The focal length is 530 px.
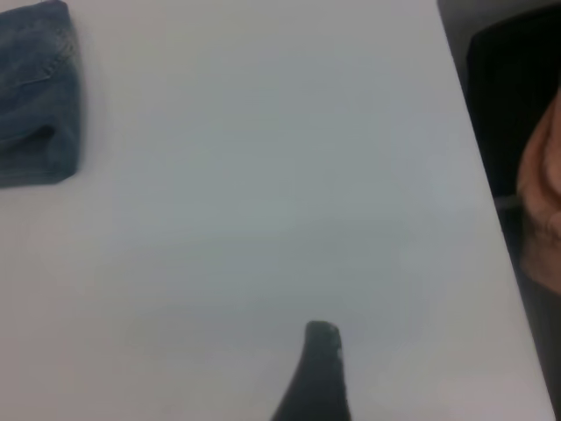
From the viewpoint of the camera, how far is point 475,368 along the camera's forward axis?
39.7 centimetres

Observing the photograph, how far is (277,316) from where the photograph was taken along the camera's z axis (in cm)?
42.8

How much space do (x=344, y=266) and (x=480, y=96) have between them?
54.4 centimetres

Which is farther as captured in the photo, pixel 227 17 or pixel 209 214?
pixel 227 17

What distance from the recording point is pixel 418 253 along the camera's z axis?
450mm

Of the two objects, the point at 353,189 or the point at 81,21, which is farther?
the point at 81,21

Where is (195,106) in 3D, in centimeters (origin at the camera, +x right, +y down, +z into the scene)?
(-8.4, -11.3, 55.7)

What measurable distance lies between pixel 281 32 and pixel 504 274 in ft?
1.178

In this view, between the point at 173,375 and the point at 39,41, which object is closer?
the point at 173,375

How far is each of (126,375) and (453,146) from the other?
0.352 metres

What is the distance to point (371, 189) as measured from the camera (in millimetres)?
488

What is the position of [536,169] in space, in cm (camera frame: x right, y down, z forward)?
(26.2, -4.6, 54.1)

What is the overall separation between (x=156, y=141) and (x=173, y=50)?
0.435 ft

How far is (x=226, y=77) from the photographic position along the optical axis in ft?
1.895

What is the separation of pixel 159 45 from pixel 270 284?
32.9 cm

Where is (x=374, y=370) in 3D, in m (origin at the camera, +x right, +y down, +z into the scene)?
(0.074, 0.117, 0.402)

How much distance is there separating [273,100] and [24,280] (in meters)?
0.291

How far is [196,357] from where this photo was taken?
1.359 feet

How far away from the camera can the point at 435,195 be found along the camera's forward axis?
18.91 inches

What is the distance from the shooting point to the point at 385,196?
1.586 feet

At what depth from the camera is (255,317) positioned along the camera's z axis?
42.9cm
